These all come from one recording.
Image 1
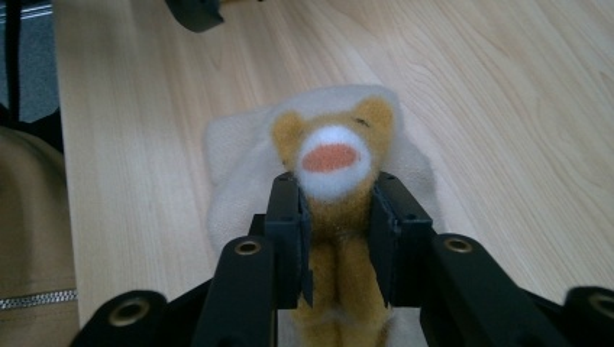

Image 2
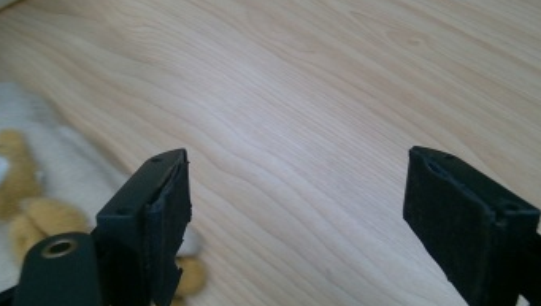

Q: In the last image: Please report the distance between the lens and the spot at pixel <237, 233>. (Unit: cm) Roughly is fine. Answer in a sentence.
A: The camera is 21 centimeters from the spot at pixel <237, 233>.
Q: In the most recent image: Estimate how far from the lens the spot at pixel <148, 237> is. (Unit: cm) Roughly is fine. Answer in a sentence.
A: It's roughly 7 centimeters from the lens.
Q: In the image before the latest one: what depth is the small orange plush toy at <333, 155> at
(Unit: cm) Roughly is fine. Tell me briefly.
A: About 8 centimeters from the camera.
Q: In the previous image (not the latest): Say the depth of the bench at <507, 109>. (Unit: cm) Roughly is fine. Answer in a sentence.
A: It's 24 centimeters away.
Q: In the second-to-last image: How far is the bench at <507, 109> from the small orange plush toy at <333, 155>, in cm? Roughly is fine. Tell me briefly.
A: Close to 23 centimeters.
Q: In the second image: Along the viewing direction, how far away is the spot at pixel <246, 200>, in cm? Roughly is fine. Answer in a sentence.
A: I'd say 22 centimeters.
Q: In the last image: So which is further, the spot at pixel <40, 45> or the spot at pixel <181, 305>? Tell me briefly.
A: Probably the spot at pixel <40, 45>.
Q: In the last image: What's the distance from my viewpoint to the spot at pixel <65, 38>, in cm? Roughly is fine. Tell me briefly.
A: Somewhere near 30 centimeters.
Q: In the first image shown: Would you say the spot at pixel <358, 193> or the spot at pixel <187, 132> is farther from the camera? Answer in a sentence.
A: The farther one is the spot at pixel <187, 132>.
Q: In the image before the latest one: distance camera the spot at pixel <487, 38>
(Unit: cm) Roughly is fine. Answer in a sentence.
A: I'd estimate 27 centimeters.
